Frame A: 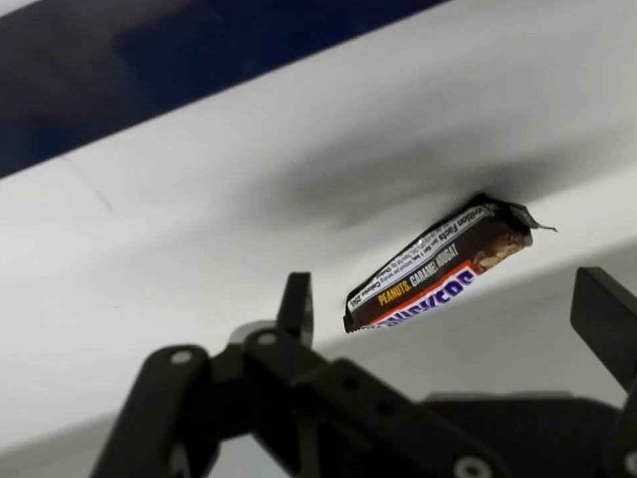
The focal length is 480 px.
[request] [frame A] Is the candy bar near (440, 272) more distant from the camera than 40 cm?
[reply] No.
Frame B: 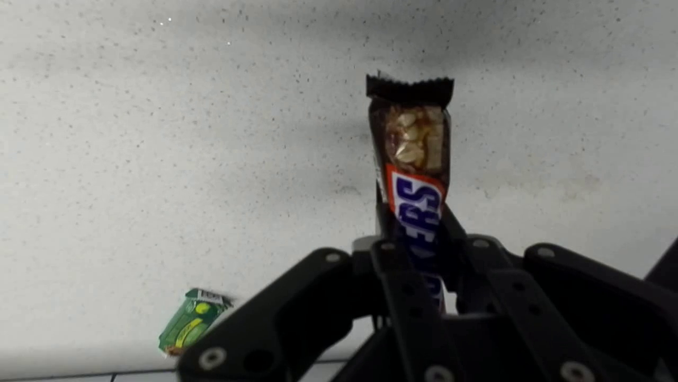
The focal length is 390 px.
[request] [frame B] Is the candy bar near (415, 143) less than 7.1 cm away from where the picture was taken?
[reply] No.
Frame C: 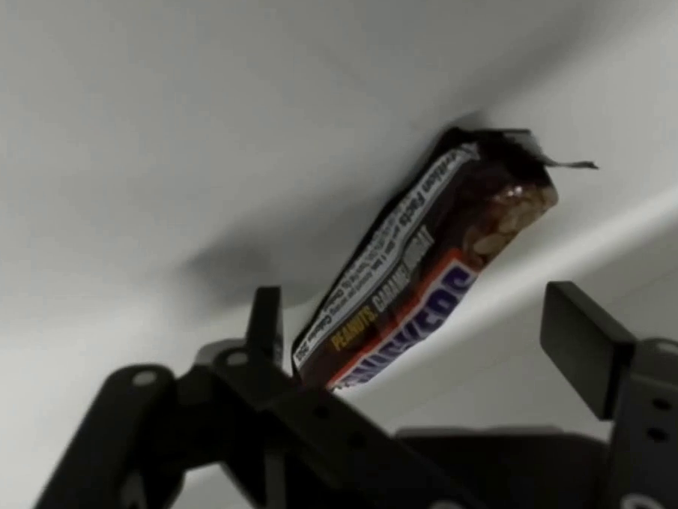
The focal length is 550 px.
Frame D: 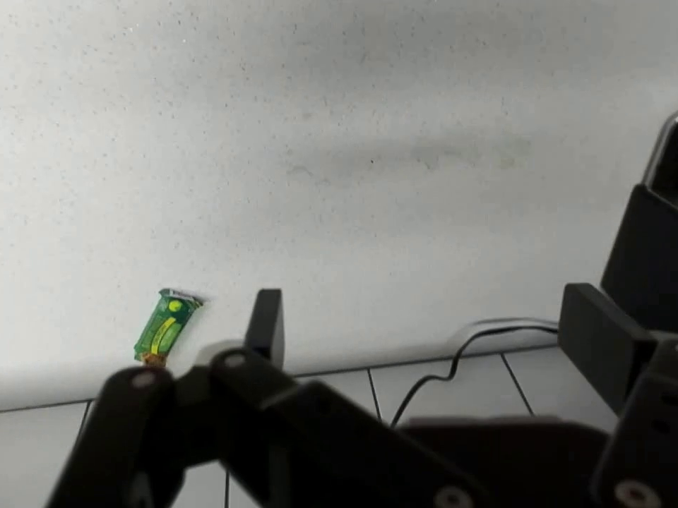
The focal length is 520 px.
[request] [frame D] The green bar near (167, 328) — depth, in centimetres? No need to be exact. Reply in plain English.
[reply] The camera's distance to the green bar near (167, 328) comes out to 64 cm.
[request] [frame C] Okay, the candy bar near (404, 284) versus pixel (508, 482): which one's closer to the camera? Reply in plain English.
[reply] Comparing how far the candy bar near (404, 284) and pixel (508, 482) are from the camera, the nearer is pixel (508, 482).
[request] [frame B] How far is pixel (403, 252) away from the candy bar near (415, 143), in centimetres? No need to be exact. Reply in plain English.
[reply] Pixel (403, 252) and the candy bar near (415, 143) are 4 cm apart.
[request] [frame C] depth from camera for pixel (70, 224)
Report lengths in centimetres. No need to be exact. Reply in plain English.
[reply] The depth at pixel (70, 224) is 12 cm.
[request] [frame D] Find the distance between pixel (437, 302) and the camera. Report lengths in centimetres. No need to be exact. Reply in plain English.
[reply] The distance from the camera to pixel (437, 302) is 71 cm.
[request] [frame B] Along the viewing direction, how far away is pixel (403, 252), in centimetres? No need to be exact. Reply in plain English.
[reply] Pixel (403, 252) lies at roughly 12 cm from the camera.
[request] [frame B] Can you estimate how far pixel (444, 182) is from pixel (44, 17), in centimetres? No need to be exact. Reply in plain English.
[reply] A straight line from pixel (44, 17) to pixel (444, 182) would be 29 cm long.
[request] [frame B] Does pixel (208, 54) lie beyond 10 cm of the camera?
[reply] Yes.
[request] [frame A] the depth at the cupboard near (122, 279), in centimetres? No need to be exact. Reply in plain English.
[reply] The depth at the cupboard near (122, 279) is 20 cm.
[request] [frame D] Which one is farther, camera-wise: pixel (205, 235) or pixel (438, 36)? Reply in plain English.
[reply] Of pixel (205, 235) and pixel (438, 36), the one sitting further away is pixel (205, 235).
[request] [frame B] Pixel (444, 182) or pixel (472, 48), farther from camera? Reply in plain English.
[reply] Between pixel (472, 48) and pixel (444, 182), the one that lies farther from the camera is pixel (472, 48).
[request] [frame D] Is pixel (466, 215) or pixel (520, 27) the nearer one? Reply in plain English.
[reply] Of pixel (466, 215) and pixel (520, 27), the lower depth value goes to pixel (520, 27).
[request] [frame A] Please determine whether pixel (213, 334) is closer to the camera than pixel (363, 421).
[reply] No.
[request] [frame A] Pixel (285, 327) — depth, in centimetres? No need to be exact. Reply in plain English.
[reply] The range from the camera to pixel (285, 327) is 12 cm.
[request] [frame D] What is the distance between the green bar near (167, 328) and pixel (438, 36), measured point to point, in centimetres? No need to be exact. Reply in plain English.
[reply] The 3D distance between the green bar near (167, 328) and pixel (438, 36) comes to 45 cm.
